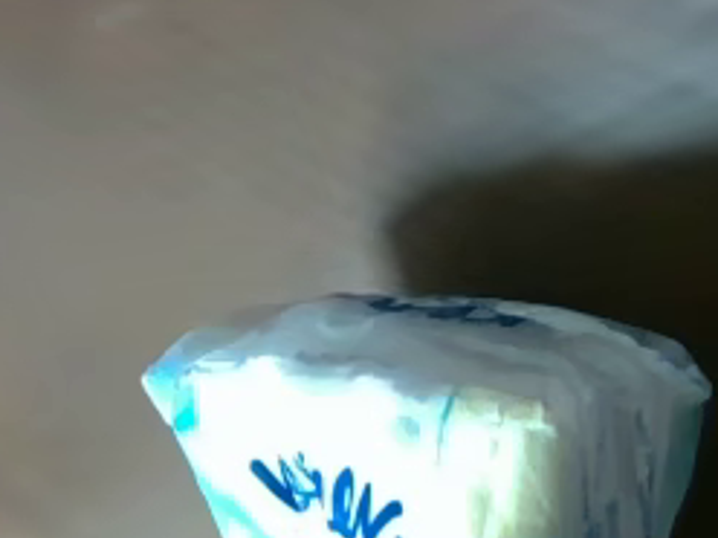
Query: How far into the scene is the spot at <580, 157>, counting from the camera?
Result: 8.7 cm
Query: What is the true 3D distance from the spot at <606, 128> to the spot at <508, 527>?
Result: 3.9 cm
Query: How far is it from the spot at <493, 56> over to the spot at <713, 56>?
Result: 2.2 cm
Query: Is the spot at <493, 56> further back in the scene than the spot at <508, 527>?
Result: yes
Query: How much is the distance from the spot at <134, 386> to the spot at <580, 157>?
Result: 9.9 cm
